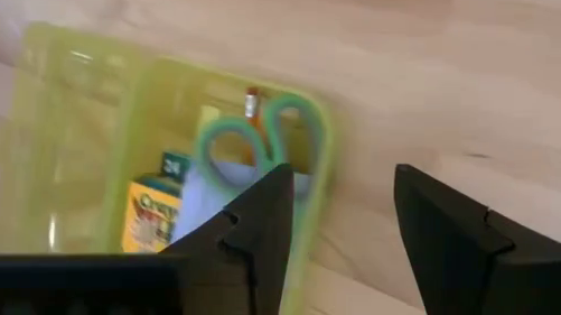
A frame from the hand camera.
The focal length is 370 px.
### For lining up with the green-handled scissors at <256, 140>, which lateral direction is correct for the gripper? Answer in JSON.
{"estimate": "left"}

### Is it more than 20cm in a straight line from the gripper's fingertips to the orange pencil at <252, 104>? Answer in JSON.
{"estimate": false}

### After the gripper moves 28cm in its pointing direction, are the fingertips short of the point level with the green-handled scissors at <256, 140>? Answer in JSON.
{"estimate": false}

